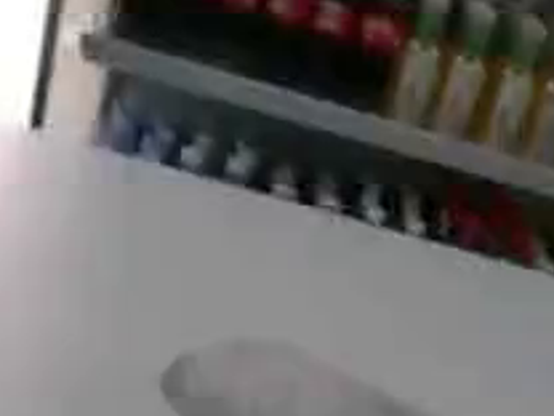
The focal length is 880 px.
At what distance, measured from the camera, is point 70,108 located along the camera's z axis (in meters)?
1.60

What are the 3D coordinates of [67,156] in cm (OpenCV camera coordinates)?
(-13.0, -3.1, 56.2)

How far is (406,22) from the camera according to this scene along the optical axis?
1308mm

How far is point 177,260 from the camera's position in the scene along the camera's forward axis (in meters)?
0.45

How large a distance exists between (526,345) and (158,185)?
243mm

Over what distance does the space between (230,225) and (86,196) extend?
84 mm

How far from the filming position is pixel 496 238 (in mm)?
1379

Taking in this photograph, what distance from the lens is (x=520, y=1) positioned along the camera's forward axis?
62.25 inches

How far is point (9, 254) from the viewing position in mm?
410

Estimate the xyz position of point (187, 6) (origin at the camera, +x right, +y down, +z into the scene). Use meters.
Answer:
(-0.127, -0.287, 1.316)

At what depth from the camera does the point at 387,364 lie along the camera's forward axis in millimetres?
404

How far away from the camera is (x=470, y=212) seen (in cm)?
139.4

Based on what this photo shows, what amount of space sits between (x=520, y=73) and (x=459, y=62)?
0.304 feet

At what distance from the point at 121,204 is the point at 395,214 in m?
0.94

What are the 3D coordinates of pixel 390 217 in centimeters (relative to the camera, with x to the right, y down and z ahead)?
(18.1, 1.7, 140.0)

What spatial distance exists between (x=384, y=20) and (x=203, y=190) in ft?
2.63

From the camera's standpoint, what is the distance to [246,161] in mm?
1370

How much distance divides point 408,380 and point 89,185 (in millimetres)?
234
